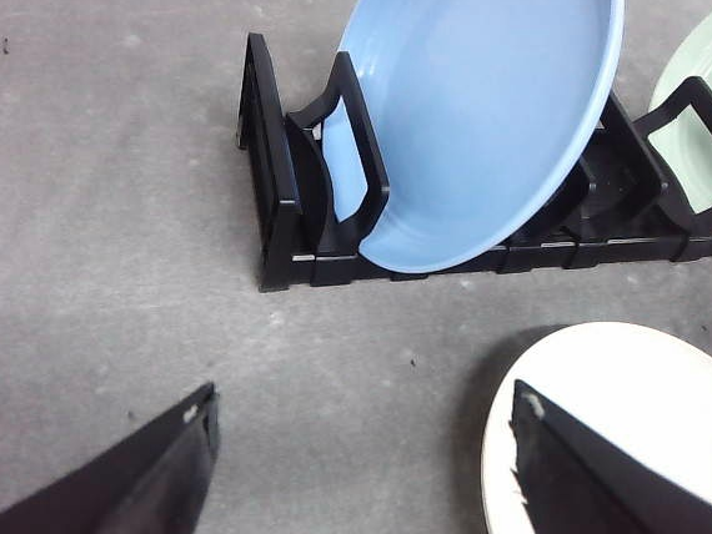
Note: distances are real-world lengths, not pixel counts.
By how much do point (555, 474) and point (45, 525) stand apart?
7.9cm

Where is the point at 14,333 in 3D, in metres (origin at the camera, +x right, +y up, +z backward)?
(-0.163, -0.032, -0.276)

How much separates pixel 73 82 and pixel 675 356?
412 mm

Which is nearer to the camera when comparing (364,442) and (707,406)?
(364,442)

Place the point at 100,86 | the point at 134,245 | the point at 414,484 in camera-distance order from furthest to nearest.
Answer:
1. the point at 100,86
2. the point at 134,245
3. the point at 414,484

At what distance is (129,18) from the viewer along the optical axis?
0.413m

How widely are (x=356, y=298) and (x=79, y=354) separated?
147 millimetres

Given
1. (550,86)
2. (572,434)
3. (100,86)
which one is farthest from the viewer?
(100,86)

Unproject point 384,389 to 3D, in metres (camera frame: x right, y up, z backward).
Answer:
(0.015, -0.067, -0.308)

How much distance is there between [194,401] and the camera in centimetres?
11.6

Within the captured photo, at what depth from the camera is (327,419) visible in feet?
0.957

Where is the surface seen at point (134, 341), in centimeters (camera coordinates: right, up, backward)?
(-11.1, -3.7, -28.8)

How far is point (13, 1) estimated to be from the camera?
394 millimetres

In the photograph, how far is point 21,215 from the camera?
0.310 metres

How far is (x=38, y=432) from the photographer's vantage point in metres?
0.256

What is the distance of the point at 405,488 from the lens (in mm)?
283

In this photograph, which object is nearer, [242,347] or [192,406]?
[192,406]

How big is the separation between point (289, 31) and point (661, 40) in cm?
39.0

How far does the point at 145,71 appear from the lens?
0.389m

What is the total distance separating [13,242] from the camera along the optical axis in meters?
0.301

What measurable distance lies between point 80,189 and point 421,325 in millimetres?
211

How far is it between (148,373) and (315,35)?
0.303m

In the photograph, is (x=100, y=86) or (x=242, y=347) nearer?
(x=242, y=347)
